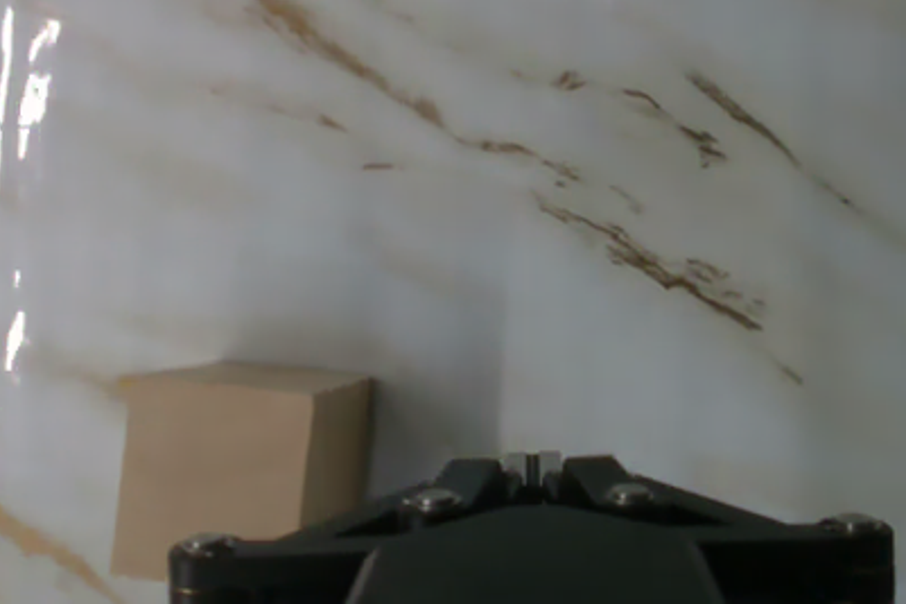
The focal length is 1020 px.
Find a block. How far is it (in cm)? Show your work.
Position in the image: (240, 464)
Opposite edges: (124, 468), (368, 478)
Size in the image = √((368 − 124)² + (478 − 468)²) = 244 px
True size ≈ 7.7 cm
Distance = focal length × true size ÷ size in the image = 1020 × 7.7 ÷ 244 = 32.2 cm
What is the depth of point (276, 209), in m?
0.359
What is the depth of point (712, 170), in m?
0.343
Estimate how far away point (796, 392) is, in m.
0.332
